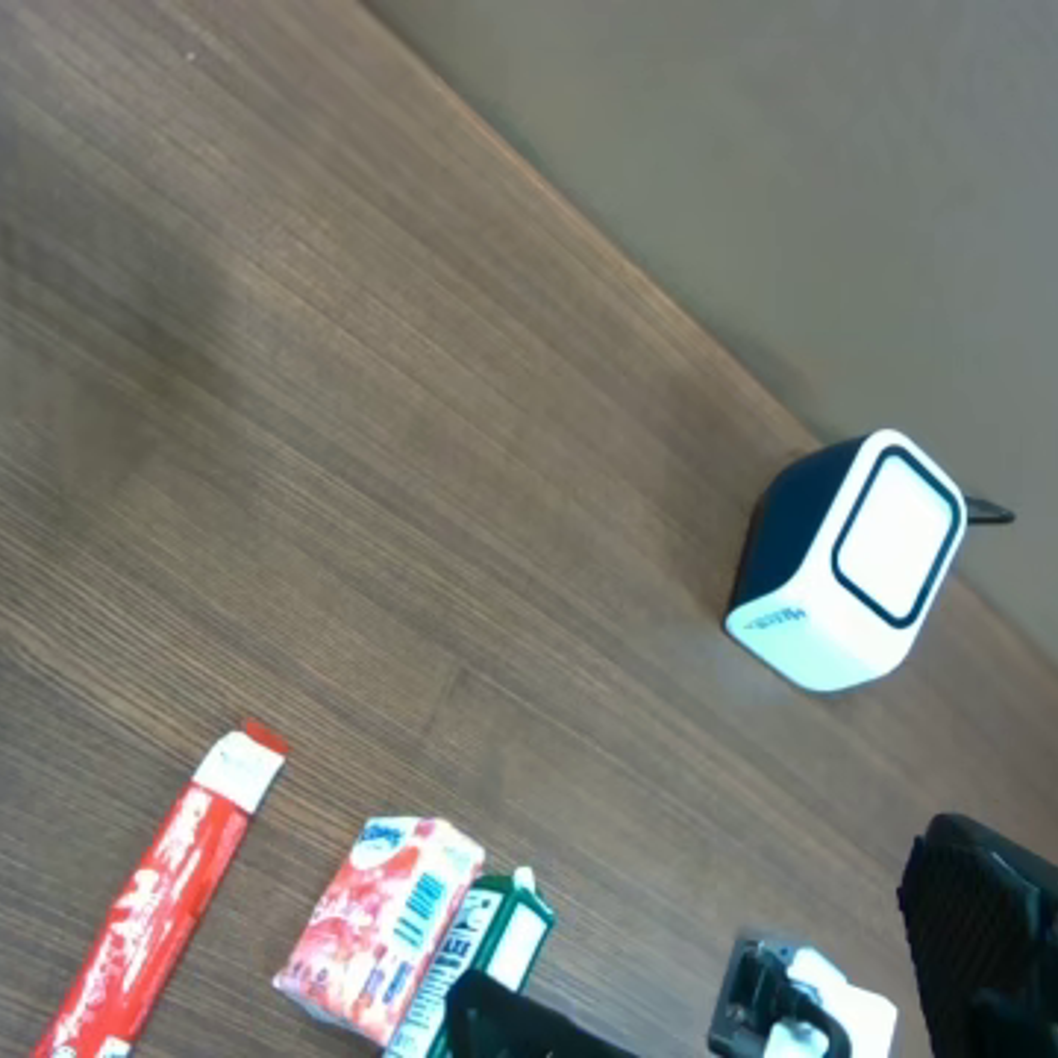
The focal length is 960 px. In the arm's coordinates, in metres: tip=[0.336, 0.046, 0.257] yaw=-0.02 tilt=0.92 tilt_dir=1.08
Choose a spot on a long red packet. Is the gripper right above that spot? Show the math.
Long red packet: pixel (163, 897)
Spot straight below the gripper: (13, 855)
Gap right in the image ≈ 0.049 m
Gap up in the image ≈ -0.013 m
Image right, in the arm's axes = (cos(yaw), sin(yaw)) = (cos(-0.02), sin(-0.02)) = (1.000, -0.020)
Image up, in the arm's axes = (-sin(yaw), cos(yaw)) = (0.020, 1.000)
Move = gap right · image right + gap up · image up = 0.049 · (1.000, -0.020) + (-0.013) · (0.020, 1.000) = (0.049, -0.014) m
Target = tip + move = (0.336, 0.046) + (0.049, -0.014) = (0.385, 0.032) m
Distance to move = √(0.049² + (-0.014)²) = 0.051 m
Lined up (within 0.02 m)? 0.051 ≥ 0.02, so no
